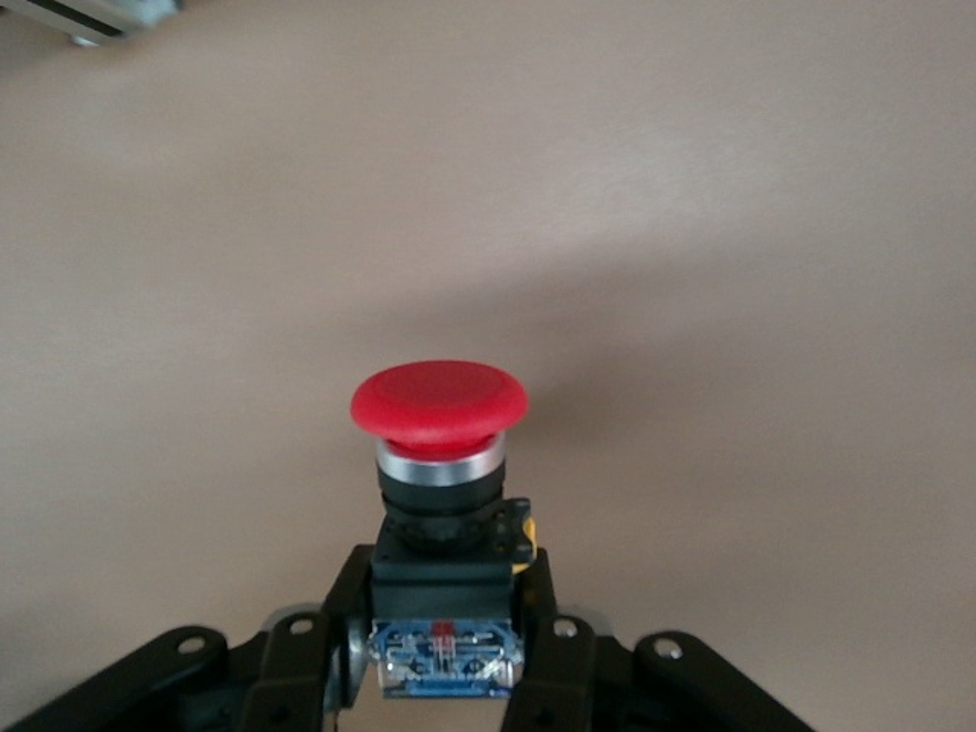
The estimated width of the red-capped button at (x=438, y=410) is 4 cm.
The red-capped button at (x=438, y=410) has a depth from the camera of 12 cm.
